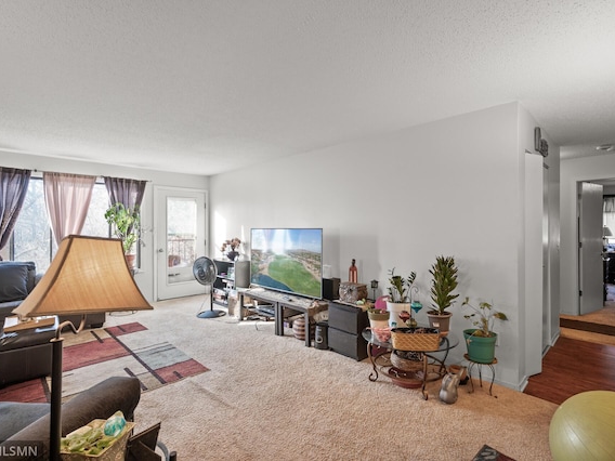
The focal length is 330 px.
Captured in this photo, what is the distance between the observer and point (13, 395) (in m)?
2.79

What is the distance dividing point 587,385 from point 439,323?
1.43 m

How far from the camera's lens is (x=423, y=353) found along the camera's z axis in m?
2.69

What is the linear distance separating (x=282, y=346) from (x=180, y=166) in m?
3.80

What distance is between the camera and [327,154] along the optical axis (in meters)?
4.45

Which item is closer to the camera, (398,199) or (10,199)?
(398,199)

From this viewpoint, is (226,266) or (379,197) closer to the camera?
(379,197)

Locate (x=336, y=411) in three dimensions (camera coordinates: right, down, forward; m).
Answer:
(0.22, 1.38, 2.47)

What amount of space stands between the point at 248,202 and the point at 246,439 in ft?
13.9

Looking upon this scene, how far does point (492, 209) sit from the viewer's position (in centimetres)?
293

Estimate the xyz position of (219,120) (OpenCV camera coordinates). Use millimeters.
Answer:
(-905, -1133, 3375)

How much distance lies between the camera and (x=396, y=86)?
98.5 inches

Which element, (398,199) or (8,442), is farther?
(398,199)

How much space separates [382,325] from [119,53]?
2.95 metres

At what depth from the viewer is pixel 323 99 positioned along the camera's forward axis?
9.14 ft

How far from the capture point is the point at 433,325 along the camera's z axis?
9.61ft

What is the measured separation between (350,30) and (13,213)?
5519 millimetres

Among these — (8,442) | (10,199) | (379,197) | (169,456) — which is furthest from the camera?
(10,199)

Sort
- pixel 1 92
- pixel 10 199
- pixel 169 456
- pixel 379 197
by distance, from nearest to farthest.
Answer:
1. pixel 169 456
2. pixel 1 92
3. pixel 379 197
4. pixel 10 199

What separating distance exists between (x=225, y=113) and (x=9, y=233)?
4092 millimetres

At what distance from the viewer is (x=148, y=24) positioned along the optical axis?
1773 mm

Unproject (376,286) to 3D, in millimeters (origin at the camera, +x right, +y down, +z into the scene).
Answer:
(785, 632, 3680)

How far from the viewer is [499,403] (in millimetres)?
2558
